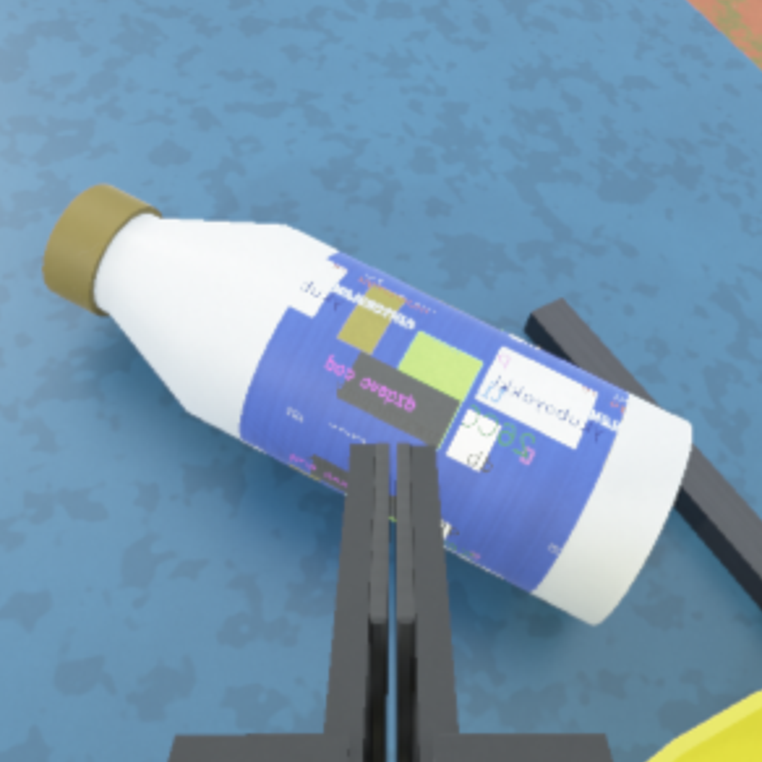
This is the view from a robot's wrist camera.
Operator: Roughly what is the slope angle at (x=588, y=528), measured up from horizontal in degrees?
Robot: 46°
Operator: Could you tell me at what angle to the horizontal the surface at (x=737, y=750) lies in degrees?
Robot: 71°
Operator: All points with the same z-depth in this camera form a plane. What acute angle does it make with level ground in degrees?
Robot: 34°
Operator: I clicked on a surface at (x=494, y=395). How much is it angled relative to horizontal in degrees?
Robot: 9°
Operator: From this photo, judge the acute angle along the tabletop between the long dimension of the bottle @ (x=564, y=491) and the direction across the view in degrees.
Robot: 27°
